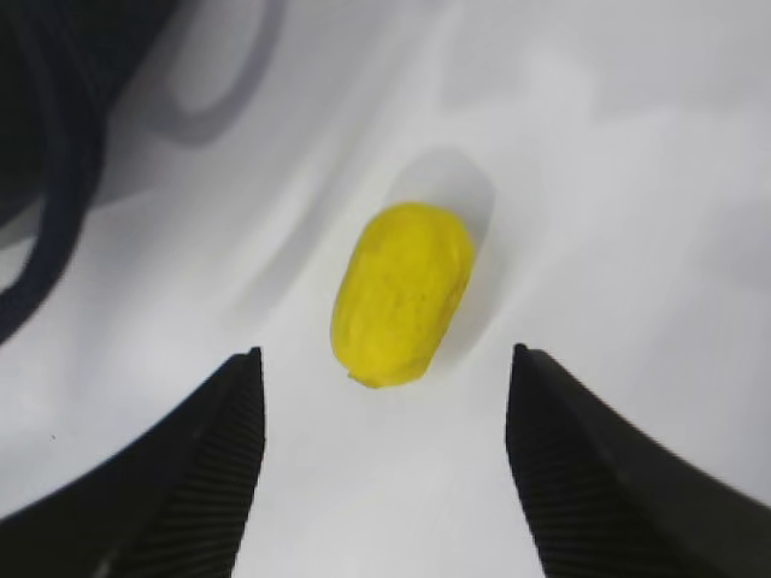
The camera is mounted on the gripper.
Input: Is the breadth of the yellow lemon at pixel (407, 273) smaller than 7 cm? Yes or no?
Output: yes
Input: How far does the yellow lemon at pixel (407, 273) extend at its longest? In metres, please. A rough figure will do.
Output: 0.06 m or so.
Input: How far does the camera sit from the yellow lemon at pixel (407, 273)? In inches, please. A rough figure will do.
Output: The depth is 7 in.
